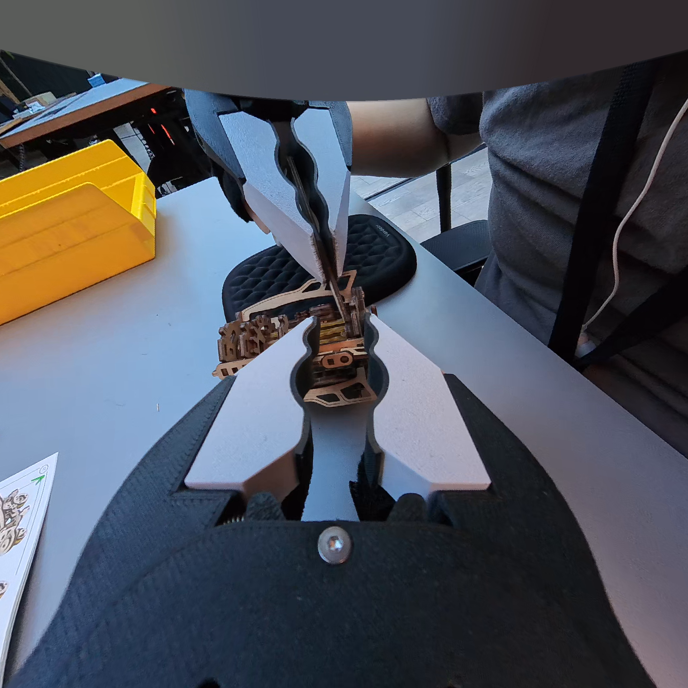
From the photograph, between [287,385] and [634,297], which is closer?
[287,385]

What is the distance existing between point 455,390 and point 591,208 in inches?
5.20

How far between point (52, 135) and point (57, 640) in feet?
6.07

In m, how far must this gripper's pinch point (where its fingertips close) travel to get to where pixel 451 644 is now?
0.13

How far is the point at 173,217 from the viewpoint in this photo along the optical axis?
469 millimetres

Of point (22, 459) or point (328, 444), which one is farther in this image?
point (22, 459)

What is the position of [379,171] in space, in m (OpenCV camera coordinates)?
(0.040, -0.193, 0.323)

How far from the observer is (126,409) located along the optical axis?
238mm

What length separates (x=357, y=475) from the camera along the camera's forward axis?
16.8cm

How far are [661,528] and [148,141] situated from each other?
8.249ft

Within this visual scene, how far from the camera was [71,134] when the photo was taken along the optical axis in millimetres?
1190

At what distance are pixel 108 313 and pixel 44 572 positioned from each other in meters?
0.26

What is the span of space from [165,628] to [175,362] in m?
0.25

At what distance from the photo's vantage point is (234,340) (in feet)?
0.52

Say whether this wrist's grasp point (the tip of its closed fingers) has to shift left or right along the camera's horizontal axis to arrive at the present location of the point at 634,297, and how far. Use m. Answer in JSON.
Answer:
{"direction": "right", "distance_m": 0.155}

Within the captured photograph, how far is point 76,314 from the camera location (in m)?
0.35

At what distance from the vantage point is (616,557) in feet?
0.41

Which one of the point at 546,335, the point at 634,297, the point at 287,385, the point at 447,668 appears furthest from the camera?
the point at 546,335

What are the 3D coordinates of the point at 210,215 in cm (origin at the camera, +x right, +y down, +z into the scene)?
(-20.4, -19.5, 44.0)

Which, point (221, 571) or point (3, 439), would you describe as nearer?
point (221, 571)

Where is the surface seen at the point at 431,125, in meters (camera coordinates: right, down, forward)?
(0.094, -0.234, 0.308)

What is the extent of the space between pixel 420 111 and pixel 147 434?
1.296 ft

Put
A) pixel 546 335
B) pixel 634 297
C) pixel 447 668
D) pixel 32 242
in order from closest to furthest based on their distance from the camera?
pixel 447 668
pixel 634 297
pixel 546 335
pixel 32 242

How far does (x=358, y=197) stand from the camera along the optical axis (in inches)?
14.79

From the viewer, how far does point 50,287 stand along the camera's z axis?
1.184ft

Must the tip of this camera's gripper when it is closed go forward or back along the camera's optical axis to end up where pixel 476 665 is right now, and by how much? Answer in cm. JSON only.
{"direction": "back", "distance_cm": 11.4}

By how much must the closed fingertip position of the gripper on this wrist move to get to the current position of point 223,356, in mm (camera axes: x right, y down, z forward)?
(-64, 21, 1)
